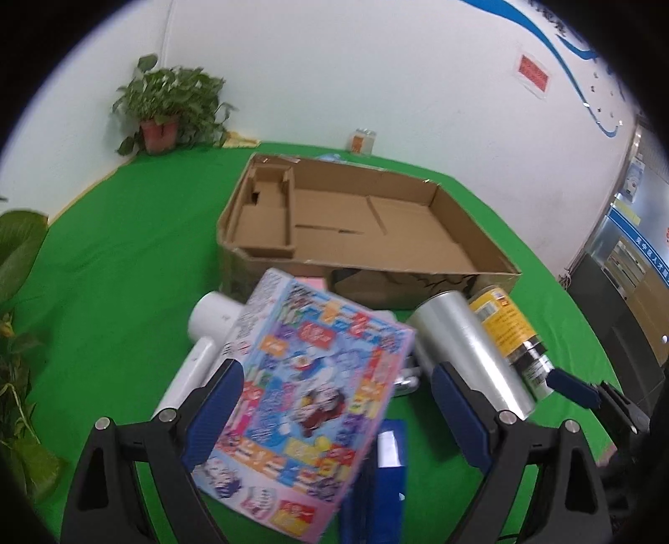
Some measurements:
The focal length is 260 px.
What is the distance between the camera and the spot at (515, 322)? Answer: 250 millimeters
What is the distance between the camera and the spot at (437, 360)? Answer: 234 millimeters
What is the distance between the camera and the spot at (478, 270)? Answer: 440 millimeters
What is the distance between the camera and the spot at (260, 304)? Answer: 196 millimeters
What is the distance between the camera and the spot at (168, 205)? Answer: 418 millimeters
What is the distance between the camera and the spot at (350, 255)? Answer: 386 millimeters
